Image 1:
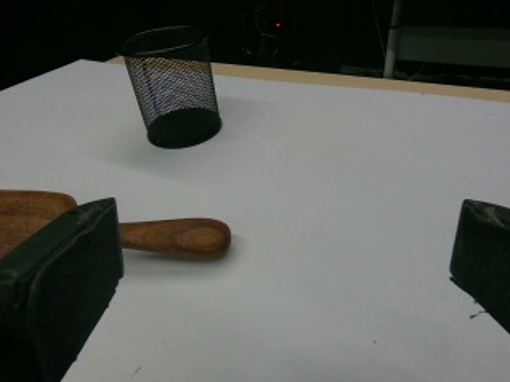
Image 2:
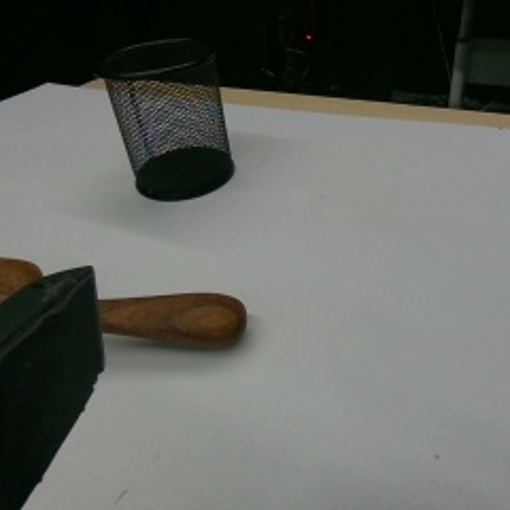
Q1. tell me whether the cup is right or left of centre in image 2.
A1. Left

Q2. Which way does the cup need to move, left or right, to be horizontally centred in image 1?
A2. Right

